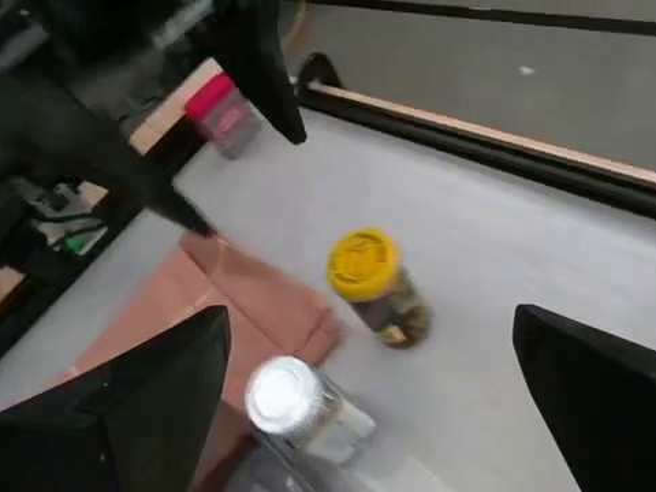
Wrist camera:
Comparing how far the yellow-capped jar and the red cap are from the camera, the farther is the red cap.
The true width of the yellow-capped jar is 4.2 centimetres.
